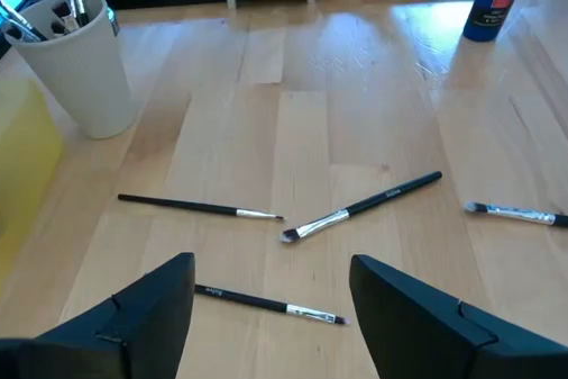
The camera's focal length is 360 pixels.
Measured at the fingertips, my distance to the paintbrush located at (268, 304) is 14 cm.
